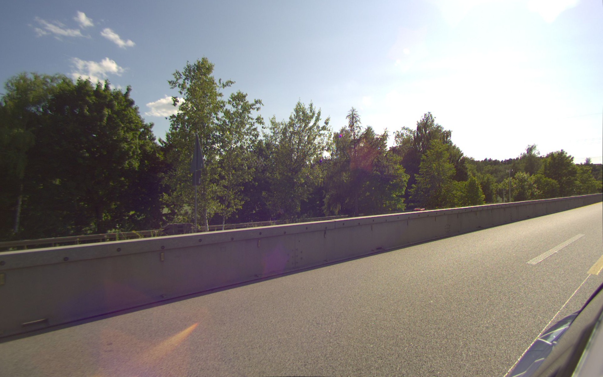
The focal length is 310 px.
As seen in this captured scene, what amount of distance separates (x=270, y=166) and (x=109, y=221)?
17297 mm

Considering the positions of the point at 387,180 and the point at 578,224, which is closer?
the point at 578,224

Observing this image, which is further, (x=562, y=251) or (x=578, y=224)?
(x=578, y=224)

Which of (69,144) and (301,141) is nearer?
(301,141)

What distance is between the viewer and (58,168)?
72.2 feet

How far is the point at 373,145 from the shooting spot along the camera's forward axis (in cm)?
1725

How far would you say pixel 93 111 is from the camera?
2516cm

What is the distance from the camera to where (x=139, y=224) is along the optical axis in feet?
92.3

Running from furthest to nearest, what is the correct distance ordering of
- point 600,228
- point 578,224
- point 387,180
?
point 387,180
point 578,224
point 600,228

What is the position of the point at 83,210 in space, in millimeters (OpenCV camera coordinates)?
(-16191, 1843, 23540)

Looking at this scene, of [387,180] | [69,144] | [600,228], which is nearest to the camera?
[600,228]

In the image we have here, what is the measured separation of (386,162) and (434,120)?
43.7 m

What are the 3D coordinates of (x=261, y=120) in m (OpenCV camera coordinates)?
(-1.61, -2.78, 13.97)

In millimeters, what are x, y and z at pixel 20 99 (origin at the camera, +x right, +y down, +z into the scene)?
(-19994, -5959, 22548)

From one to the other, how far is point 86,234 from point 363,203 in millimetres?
20362

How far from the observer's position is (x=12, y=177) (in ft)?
68.1

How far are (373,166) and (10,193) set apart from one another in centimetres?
2487

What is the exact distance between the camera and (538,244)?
7.80 m

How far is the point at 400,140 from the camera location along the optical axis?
53.2 m

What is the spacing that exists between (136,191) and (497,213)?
28198mm

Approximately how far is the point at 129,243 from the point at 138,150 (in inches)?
745

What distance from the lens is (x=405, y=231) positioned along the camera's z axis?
25.4 ft

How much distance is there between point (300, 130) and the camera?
43.9ft
